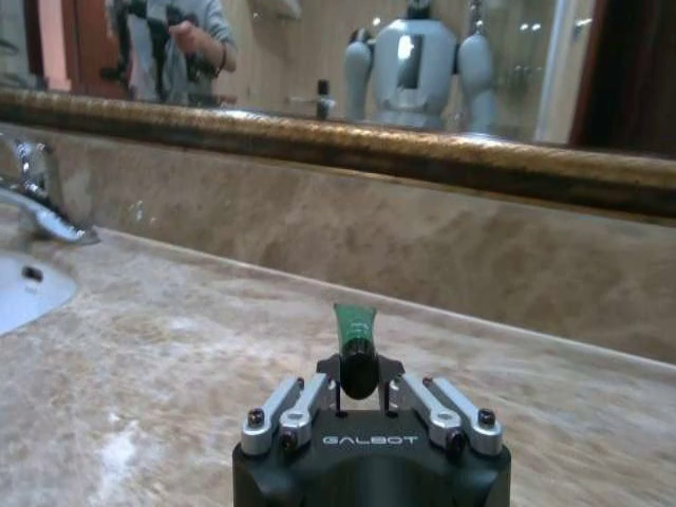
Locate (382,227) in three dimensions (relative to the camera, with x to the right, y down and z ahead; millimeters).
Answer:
(60, -33, 481)

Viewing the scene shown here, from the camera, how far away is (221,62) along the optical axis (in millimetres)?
1460

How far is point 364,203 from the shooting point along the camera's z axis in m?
0.48

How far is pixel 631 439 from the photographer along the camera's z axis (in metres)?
0.29

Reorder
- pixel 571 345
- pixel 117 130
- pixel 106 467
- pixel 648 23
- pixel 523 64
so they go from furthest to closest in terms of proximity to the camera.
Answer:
pixel 523 64 > pixel 648 23 > pixel 117 130 > pixel 571 345 > pixel 106 467

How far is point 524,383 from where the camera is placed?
33.7 cm

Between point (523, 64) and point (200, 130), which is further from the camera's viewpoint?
point (523, 64)

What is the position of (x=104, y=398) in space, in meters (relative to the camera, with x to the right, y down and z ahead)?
(-0.187, 0.083, 0.271)

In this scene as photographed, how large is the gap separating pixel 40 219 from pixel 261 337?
17.72 inches

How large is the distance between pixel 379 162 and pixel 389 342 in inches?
7.32

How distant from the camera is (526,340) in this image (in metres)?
0.41

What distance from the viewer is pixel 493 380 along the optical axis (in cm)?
34.0

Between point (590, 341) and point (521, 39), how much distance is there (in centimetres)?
180.8

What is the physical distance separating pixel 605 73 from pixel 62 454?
5.247ft

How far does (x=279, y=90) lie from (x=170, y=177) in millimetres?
1948

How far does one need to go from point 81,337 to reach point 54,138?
465 mm

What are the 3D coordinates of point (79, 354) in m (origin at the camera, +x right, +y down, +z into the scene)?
(-0.242, 0.066, 0.318)

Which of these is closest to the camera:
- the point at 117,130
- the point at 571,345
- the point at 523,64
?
the point at 571,345

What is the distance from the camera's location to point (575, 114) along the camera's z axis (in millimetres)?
1248

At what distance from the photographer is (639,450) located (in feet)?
0.92

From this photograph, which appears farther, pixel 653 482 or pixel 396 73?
pixel 396 73

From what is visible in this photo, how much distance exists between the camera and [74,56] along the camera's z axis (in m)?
1.91

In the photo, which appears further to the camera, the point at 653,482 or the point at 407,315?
the point at 407,315
